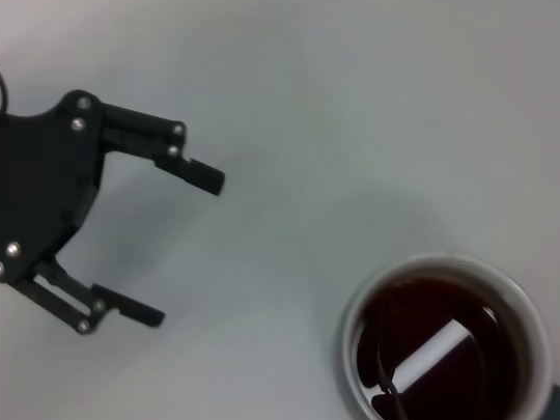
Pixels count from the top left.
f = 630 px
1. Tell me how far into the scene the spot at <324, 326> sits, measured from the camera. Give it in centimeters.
Roughly 34.6 cm
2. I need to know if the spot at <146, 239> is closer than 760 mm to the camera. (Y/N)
Y
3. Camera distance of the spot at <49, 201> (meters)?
Roughly 0.237 m
